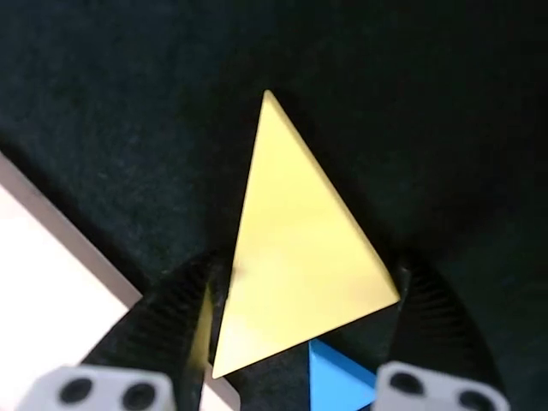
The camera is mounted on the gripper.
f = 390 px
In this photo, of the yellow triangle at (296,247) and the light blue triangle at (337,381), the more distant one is the light blue triangle.
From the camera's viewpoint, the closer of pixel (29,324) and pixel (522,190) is pixel (522,190).
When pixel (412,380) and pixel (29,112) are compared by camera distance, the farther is pixel (29,112).
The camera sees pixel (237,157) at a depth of 106 mm.
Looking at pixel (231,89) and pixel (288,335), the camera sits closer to pixel (231,89).
